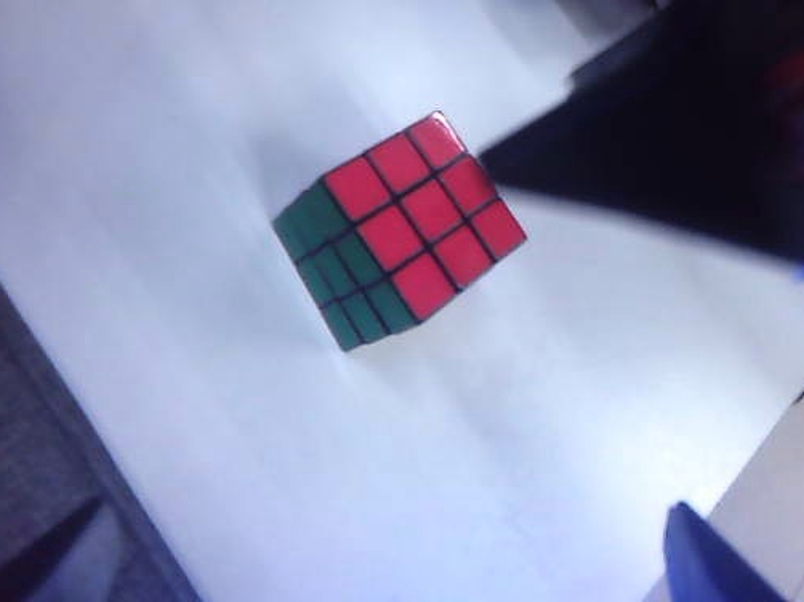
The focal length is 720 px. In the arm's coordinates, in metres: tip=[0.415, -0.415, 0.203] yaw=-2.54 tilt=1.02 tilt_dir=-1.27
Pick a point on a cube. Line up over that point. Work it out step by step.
Cube: pixel (406, 224)
Where the gripper would land: (195, 540)
Gap right in the picture ≈ 0.040 m
Gap up in the picture ≈ 0.094 m
Picture right, in the arm's axes = (cos(yaw), sin(yaw)) = (cos(-2.54), sin(-2.54)) = (-0.824, -0.566)
Picture up, in the arm's axes = (-sin(yaw), cos(yaw)) = (0.566, -0.824)
Move = gap right × picture right + gap up × picture up = 0.040 × (-0.824, -0.566) + 0.094 × (0.566, -0.824) = (0.020, -0.100) m
New position = tip + move = (0.415, -0.415) + (0.020, -0.100) = (0.435, -0.515) m
Distance to move = √(0.020² + (-0.100)²) = 0.102 m
Lined up already (within 0.02 m)? 0.102 ≥ 0.02, so no
